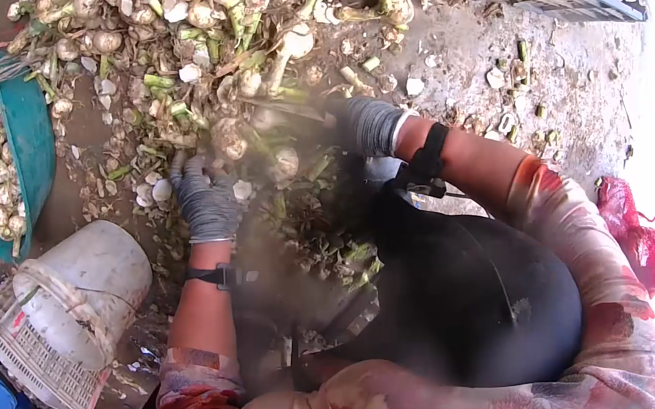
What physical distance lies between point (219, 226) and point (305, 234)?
0.675ft

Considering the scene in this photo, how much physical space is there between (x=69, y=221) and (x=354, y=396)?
0.751 metres

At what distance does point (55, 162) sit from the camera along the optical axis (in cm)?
48.2

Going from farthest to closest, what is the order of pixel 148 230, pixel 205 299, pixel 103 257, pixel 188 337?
pixel 148 230 > pixel 103 257 > pixel 205 299 > pixel 188 337

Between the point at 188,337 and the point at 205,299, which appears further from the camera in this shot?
the point at 205,299

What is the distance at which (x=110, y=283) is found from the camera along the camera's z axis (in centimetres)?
46.0

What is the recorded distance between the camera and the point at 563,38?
0.427m

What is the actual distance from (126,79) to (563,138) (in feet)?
2.964

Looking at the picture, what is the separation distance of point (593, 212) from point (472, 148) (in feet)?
0.527

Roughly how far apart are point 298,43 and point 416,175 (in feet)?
0.782

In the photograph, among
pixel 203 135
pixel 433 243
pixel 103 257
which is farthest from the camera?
pixel 103 257

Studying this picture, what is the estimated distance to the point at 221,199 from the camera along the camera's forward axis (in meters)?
0.385

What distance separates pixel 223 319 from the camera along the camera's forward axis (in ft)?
1.144

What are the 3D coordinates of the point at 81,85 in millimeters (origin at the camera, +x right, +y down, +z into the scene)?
(-484, -231, 427)

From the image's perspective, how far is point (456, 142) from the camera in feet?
1.057

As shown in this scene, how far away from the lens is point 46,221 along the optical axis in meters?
0.554

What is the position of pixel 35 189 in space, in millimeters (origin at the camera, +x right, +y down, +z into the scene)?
(-554, -17, 386)

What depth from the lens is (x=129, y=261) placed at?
535 mm

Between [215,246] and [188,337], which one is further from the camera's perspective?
[215,246]

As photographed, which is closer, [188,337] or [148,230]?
[188,337]

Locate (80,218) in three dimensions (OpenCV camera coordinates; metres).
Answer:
(-0.582, 0.044, 0.556)

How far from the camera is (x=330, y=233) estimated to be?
1.816ft

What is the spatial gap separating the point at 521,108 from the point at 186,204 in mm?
616
